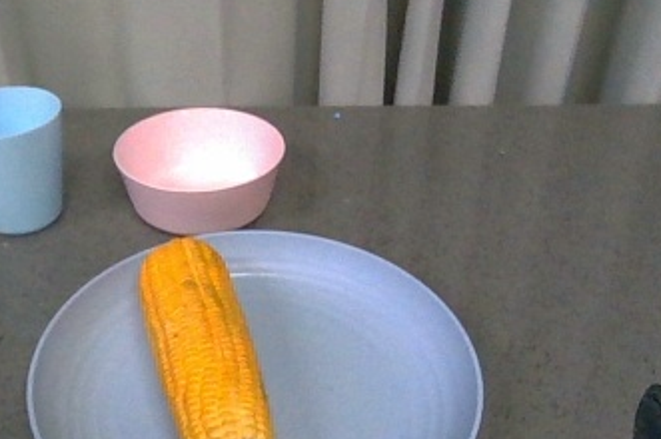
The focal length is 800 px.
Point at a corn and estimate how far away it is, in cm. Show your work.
Pixel: (200, 338)
Edges: (161, 375), (255, 348)
Size in pixels = √((255 − 161)² + (375 − 348)²) = 98 px
Real size ≈ 4.6 cm
Distance from the camera = focal length × real size / size in pixels = 800 × 4.6 / 98 = 37.6 cm
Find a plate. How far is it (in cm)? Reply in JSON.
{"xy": [368, 362], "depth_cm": 42.6}
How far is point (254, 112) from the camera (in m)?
0.70
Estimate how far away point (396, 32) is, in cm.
68.0
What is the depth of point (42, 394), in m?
0.38
